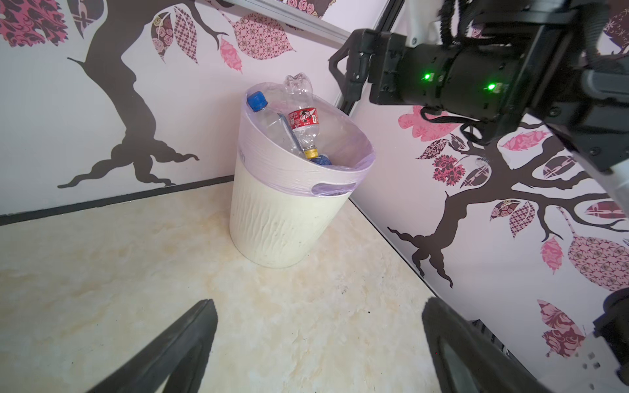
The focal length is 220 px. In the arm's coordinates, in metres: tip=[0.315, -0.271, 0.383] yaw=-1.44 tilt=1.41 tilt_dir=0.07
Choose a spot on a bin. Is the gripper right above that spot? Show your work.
Bin: pixel (289, 195)
Spot straight below the gripper: below the picture
Error right in the picture ≈ 0.007 m
Error up in the picture ≈ 0.243 m
Picture right, in the arm's axes = (cos(yaw), sin(yaw)) = (cos(-1.44), sin(-1.44)) = (0.130, -0.991)
Picture up, in the arm's axes = (-sin(yaw), cos(yaw)) = (0.991, 0.130)
Move = error right · picture right + error up · picture up = 0.007 · (0.130, -0.991) + 0.243 · (0.991, 0.130) = (0.242, 0.025) m
Goal = tip + move = (0.315, -0.271) + (0.242, 0.025) = (0.557, -0.246) m
Length of the move = √(0.242² + 0.025²) = 0.243 m
Lined up (within 0.02 m)? 0.243 ≥ 0.02, so no
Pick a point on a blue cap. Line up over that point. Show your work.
Blue cap: pixel (256, 100)
Spot straight below the gripper: below the picture
Error right in the picture ≈ -0.091 m
Error up in the picture ≈ 0.348 m
Picture right, in the arm's axes = (cos(yaw), sin(yaw)) = (cos(-1.44), sin(-1.44)) = (0.130, -0.991)
Picture up, in the arm's axes = (-sin(yaw), cos(yaw)) = (0.991, 0.130)
Move = error right · picture right + error up · picture up = -0.091 · (0.130, -0.991) + 0.348 · (0.991, 0.130) = (0.333, 0.135) m
Goal = tip + move = (0.315, -0.271) + (0.333, 0.135) = (0.648, -0.136) m
Length of the move = √(0.333² + 0.135²) = 0.359 m
Lined up before the move (within 0.02 m)? 0.359 ≥ 0.02, so no
